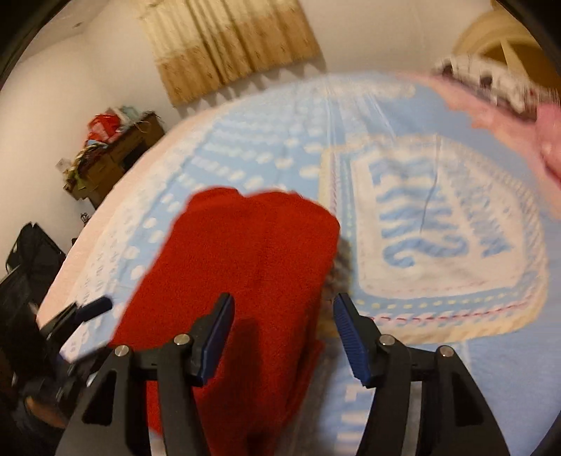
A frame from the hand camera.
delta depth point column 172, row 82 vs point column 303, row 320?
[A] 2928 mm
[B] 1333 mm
B
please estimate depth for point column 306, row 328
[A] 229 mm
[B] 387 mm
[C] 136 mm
C
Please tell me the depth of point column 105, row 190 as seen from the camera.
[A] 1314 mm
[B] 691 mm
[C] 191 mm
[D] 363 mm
A
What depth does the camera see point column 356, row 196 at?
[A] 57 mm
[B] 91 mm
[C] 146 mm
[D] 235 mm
D
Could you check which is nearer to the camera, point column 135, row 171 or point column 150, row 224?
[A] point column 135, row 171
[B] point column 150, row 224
B
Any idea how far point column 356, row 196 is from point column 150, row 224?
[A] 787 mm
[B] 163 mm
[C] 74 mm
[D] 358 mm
D
